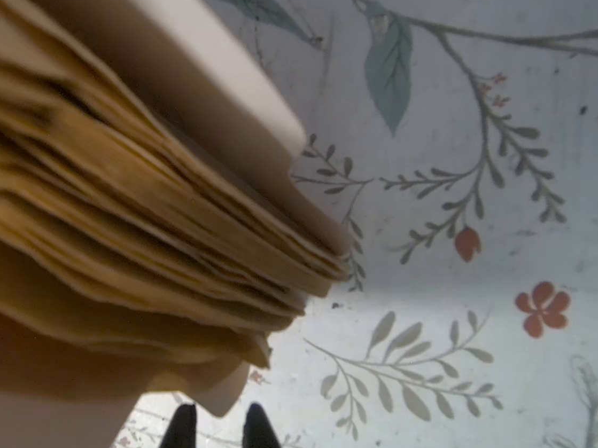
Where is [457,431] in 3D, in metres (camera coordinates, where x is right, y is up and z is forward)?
(0.054, -0.069, 0.145)

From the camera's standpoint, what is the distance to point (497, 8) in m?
0.13

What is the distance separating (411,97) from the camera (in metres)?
0.13

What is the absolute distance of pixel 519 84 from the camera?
0.13 metres

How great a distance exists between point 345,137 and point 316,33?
0.114 feet

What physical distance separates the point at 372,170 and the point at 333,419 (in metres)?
0.09

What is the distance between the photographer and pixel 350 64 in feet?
0.42

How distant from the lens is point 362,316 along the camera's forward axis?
13.9 centimetres

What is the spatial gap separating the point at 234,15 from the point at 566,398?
16.7 cm

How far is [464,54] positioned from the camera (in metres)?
0.13

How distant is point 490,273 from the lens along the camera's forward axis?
0.14 metres

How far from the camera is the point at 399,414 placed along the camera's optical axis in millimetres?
143

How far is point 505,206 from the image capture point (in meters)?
0.14

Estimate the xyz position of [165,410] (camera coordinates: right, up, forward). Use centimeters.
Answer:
(-5.4, -7.1, 13.9)

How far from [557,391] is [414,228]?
0.07 meters

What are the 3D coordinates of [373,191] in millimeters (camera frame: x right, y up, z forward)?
(24, 11, 134)

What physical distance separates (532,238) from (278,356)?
0.307 ft

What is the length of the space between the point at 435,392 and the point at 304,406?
47 mm
